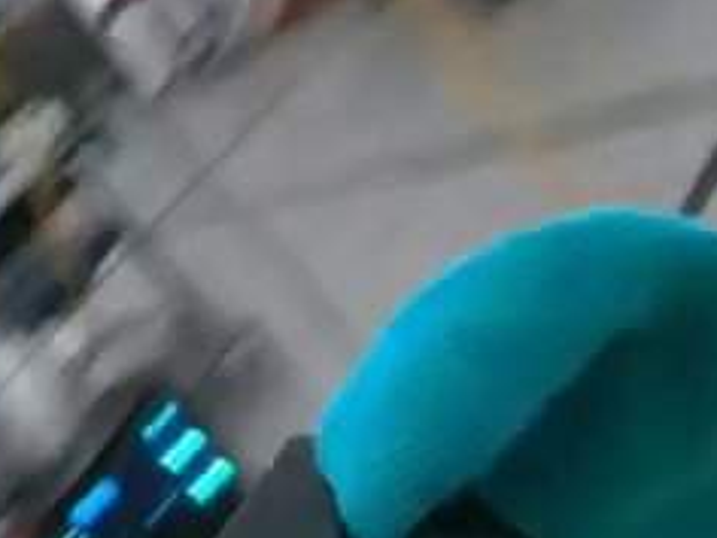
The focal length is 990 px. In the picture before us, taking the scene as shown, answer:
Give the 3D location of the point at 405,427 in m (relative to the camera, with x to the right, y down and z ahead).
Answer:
(0.004, 0.014, 0.089)

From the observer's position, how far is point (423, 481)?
88mm

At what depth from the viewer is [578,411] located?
9.8 centimetres

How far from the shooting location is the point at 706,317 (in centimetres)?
10.0

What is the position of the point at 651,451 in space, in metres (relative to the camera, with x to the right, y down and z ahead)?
(0.029, 0.018, 0.100)

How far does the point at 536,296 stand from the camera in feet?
0.307

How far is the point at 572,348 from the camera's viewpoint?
9.4 centimetres

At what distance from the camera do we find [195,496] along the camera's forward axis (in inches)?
100.60

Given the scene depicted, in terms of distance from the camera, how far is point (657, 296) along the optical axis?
0.320 feet

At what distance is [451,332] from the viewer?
3.64 inches

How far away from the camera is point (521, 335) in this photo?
92 millimetres
